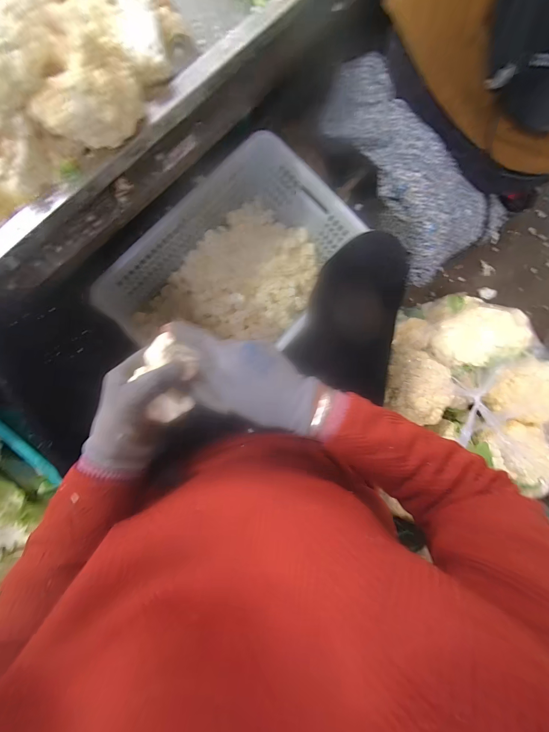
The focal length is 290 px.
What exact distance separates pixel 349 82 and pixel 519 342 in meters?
0.604

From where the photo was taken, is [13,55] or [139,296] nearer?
[13,55]

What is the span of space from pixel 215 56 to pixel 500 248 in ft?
3.431

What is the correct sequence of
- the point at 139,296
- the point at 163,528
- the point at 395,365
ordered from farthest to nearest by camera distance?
the point at 139,296 → the point at 395,365 → the point at 163,528

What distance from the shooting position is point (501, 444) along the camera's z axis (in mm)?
574

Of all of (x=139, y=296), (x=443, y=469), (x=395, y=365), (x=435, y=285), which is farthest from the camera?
(x=435, y=285)

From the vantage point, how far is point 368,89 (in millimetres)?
550

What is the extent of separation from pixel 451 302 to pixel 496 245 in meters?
0.528

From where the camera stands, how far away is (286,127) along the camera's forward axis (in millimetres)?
787

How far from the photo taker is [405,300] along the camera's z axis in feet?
3.166

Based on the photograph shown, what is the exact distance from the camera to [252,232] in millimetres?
779

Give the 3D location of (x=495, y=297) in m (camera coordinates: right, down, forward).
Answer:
(0.732, -0.227, 0.954)

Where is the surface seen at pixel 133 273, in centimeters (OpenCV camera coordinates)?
(-29.4, -19.4, 60.1)

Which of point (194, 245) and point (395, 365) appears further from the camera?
point (194, 245)

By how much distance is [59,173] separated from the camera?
373mm

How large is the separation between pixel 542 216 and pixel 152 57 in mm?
1307

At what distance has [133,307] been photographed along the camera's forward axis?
2.306ft

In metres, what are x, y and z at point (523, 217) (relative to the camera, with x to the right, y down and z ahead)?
(0.866, -0.514, 1.001)

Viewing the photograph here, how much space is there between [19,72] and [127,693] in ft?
1.690

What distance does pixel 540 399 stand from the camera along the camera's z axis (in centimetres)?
57.4

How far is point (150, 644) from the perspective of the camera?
0.525ft

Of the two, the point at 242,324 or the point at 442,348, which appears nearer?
the point at 442,348

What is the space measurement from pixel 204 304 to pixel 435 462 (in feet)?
1.955
